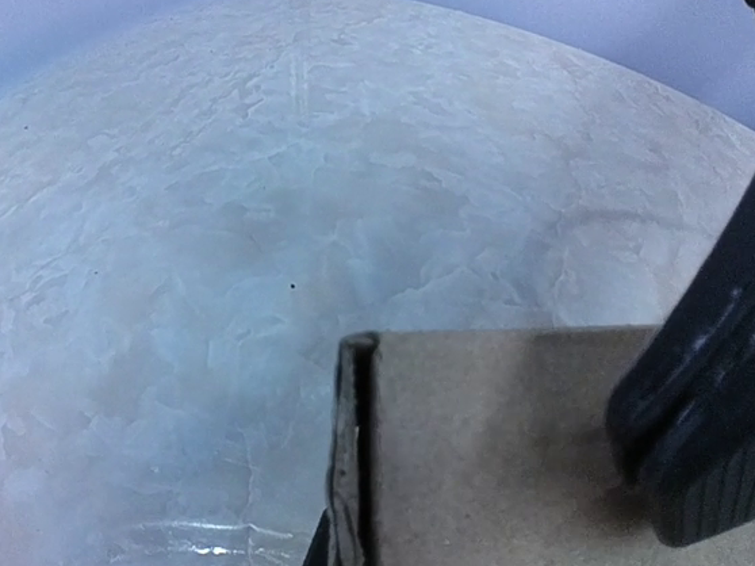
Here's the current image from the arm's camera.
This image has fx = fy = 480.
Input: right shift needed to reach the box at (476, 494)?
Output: Yes
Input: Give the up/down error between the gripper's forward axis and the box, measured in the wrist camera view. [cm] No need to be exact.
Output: 3 centimeters up
